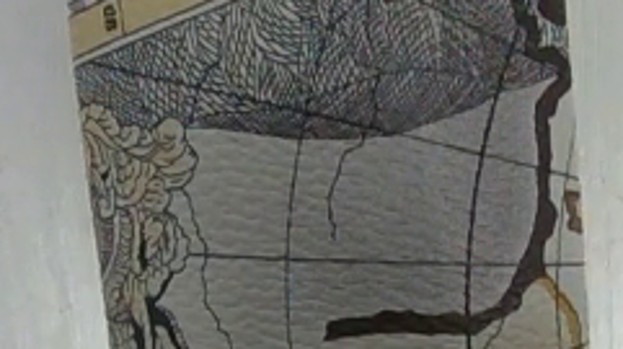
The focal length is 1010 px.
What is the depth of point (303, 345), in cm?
11.7
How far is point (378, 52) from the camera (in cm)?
11.3
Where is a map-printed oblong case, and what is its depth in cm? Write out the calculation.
Location: (321, 164)
Endpoints: (108, 309), (581, 263)
Span in pixels = √((581 - 108)² + (309 - 263)²) = 475 px
Actual span ≈ 5.7 cm
Depth = focal length × actual span / span in pixels = 1010 × 5.7 / 475 = 12.1 cm
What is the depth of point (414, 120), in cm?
11.4
